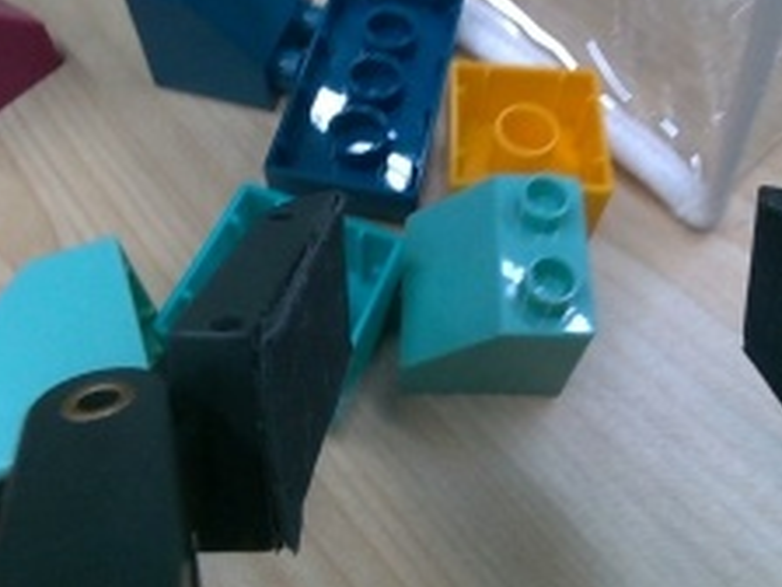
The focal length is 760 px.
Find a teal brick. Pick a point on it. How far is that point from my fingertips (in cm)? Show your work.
Where the fingertips would meet: pixel (547, 233), depth ≈ 11.2 cm
Teal brick: pixel (497, 284), depth ≈ 12.7 cm
Forward = object depth - fingertip depth = 12.7 - 11.2 = 1.5 cm
Right of the fingertips ≈ -0.7 cm
Down from the fingertips ≈ 0.9 cm
Total distance = √(forward² + right² + down²) = √(1.5² + (-0.7)² + 0.9²) = 1.9 cm
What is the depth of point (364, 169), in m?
0.16
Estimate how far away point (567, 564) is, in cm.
13.0
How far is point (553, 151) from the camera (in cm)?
15.2
